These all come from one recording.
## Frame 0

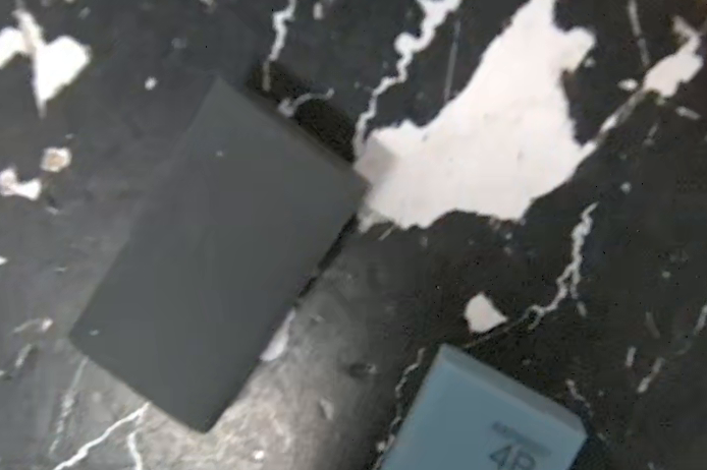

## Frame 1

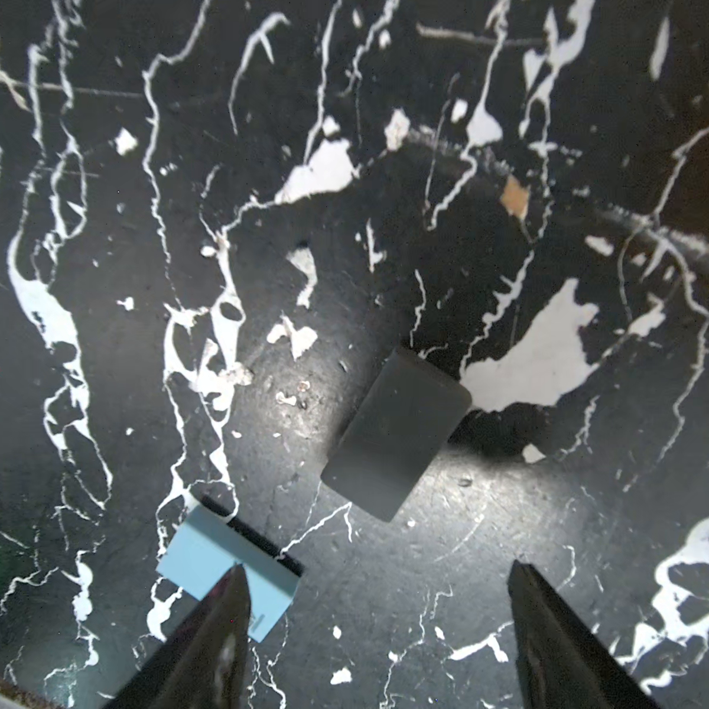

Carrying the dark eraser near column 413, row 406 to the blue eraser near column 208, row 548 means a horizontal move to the left in the frame.
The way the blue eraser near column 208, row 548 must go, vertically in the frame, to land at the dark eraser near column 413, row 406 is up.
